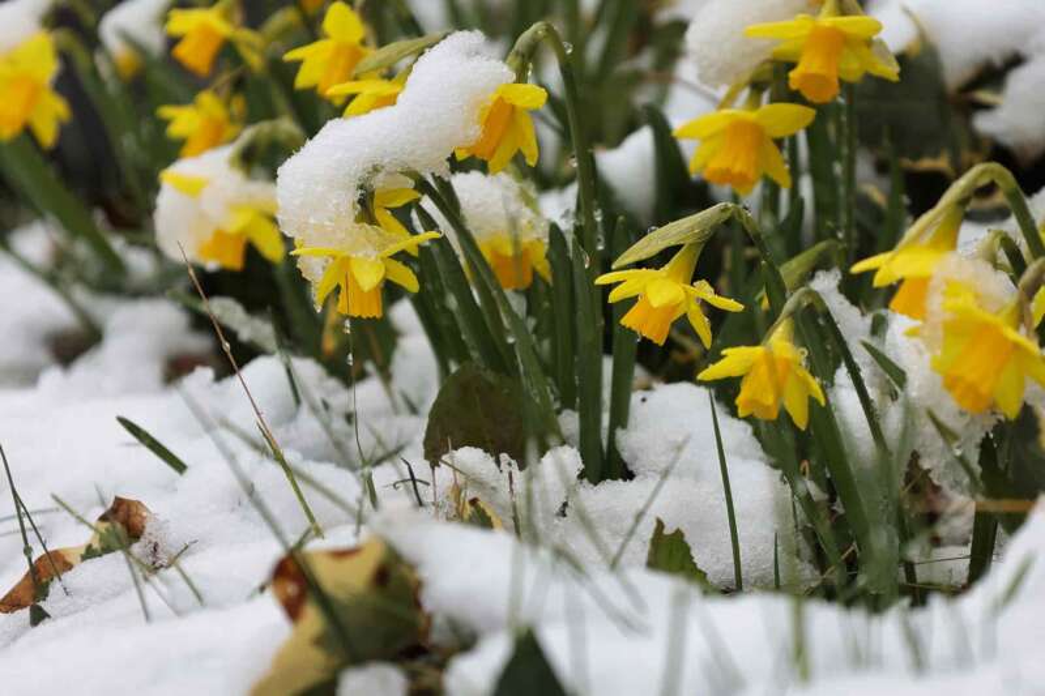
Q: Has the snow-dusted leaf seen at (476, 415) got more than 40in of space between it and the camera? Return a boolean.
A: False
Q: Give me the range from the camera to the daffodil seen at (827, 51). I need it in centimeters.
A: Around 69.0cm.
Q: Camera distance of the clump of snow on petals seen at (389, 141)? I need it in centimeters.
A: That's 65.4cm.
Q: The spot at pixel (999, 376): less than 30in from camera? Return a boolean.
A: True
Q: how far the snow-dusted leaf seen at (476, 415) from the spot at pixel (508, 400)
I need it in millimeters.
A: approx 16mm
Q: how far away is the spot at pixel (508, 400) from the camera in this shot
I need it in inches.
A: Somewhere near 28.1in.
